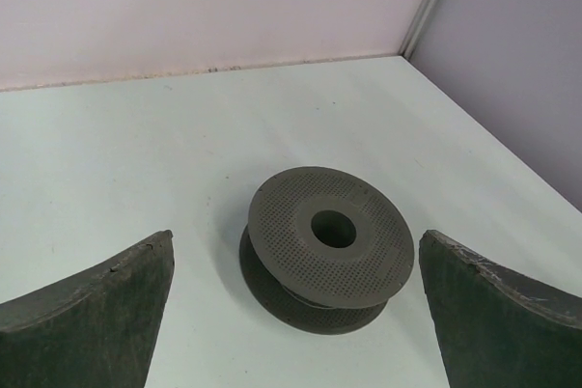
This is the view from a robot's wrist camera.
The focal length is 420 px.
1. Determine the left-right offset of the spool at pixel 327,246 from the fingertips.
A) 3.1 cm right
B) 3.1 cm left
A) 3.1 cm right
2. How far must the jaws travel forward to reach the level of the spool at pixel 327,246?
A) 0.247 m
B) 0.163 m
B) 0.163 m
